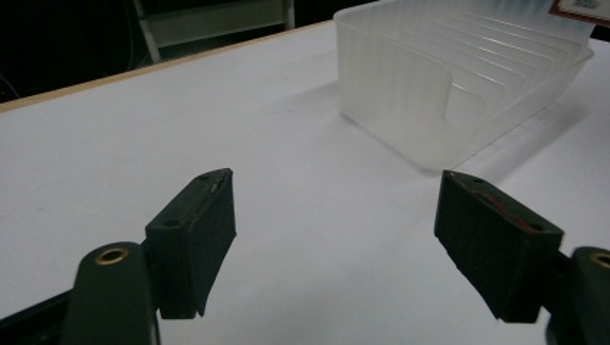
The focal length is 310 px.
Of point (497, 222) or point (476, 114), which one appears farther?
point (476, 114)

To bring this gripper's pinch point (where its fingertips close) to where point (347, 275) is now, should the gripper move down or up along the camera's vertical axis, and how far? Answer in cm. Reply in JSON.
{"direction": "down", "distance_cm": 5.5}

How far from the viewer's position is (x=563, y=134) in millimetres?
290

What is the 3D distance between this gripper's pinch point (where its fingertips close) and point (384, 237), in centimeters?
11.2

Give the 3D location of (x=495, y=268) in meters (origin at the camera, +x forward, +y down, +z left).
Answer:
(0.075, 0.023, -0.046)

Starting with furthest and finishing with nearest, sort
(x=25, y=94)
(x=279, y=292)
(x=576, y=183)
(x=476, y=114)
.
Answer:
1. (x=25, y=94)
2. (x=576, y=183)
3. (x=476, y=114)
4. (x=279, y=292)

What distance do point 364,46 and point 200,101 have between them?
0.190m

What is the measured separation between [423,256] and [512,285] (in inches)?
5.34

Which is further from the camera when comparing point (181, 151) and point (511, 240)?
point (181, 151)

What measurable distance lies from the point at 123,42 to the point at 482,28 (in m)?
1.693

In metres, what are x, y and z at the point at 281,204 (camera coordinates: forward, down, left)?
(0.232, 0.024, 0.018)

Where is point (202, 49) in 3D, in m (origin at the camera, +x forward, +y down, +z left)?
(1.633, -0.648, 0.541)

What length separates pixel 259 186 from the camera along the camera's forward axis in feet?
0.807

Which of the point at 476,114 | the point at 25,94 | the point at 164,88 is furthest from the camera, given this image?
the point at 25,94

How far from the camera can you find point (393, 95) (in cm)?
23.8

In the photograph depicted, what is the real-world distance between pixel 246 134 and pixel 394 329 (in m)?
0.205

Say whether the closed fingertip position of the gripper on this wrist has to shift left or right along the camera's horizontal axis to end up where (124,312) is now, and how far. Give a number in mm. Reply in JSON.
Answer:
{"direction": "left", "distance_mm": 37}

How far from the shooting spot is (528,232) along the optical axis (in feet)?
0.216

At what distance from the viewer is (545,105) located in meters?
0.309

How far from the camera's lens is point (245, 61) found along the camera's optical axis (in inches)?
16.22

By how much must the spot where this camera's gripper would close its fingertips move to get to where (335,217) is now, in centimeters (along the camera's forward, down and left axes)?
(11.0, 2.5, -1.2)

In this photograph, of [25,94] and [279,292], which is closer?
[279,292]

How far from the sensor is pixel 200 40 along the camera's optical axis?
162.0 cm

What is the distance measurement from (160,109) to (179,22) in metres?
1.430

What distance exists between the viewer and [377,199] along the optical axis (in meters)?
0.235

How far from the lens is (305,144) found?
0.928 ft

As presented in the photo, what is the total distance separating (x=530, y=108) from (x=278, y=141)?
9.04 inches
